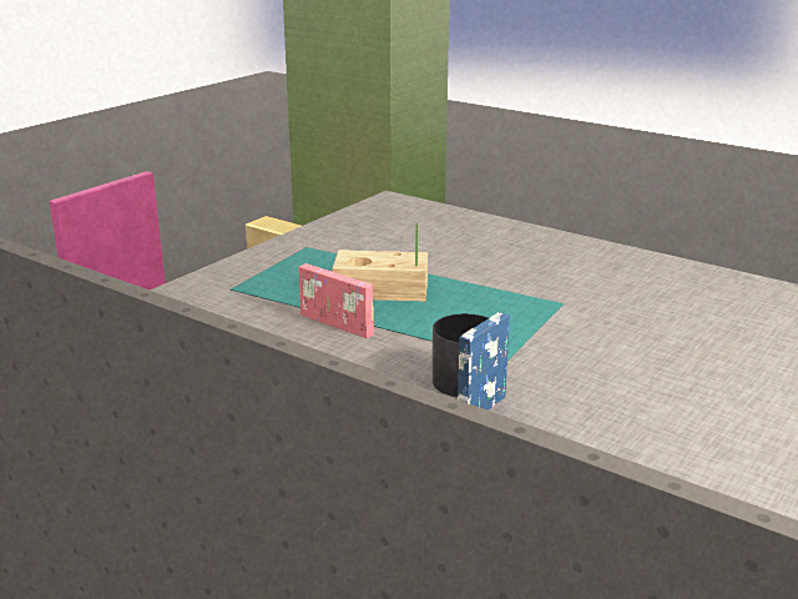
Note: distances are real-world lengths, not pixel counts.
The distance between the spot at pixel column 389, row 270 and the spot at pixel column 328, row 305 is 4.7 inches.
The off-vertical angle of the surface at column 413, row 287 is 0 degrees.
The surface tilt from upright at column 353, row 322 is 0 degrees.
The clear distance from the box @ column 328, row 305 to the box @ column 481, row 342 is 8.7 inches.
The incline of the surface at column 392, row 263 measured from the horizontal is 1 degree.
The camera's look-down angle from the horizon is 24 degrees.
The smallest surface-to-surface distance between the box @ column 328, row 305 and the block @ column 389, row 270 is 2.1 inches.
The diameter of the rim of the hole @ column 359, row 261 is 1.4 inches.
